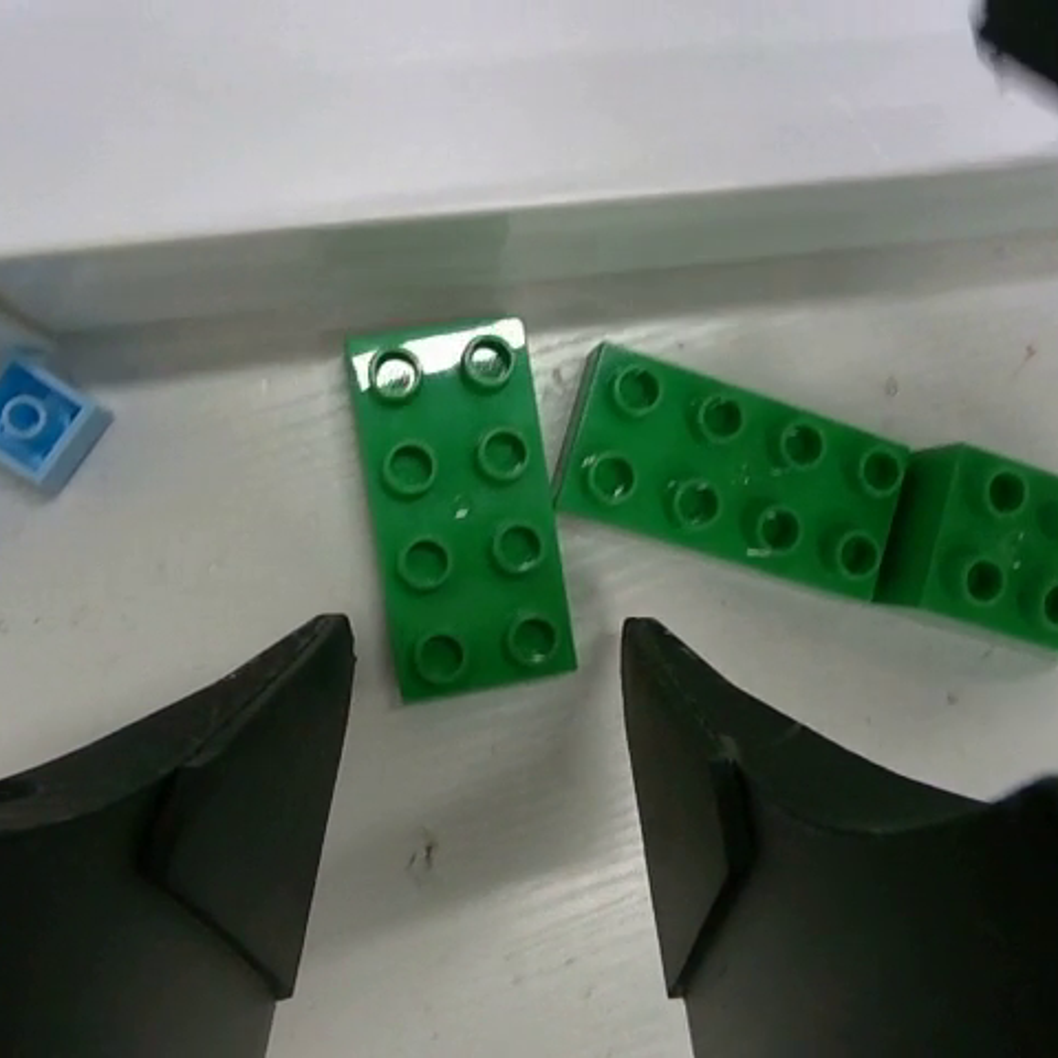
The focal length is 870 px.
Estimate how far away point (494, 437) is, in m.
0.15
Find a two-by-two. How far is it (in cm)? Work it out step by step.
Position in the image: (1012, 549)
Edges: (982, 627), (1029, 466)
Size in the image = √((1029 − 982)² + (627 − 466)²) = 168 px
Actual size ≈ 3.0 cm
Depth = focal length × actual size ÷ size in the image = 870 × 3.0 ÷ 168 = 15.5 cm
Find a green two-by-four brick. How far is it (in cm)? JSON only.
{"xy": [461, 514], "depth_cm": 14.8}
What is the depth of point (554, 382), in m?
0.16
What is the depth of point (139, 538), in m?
0.15
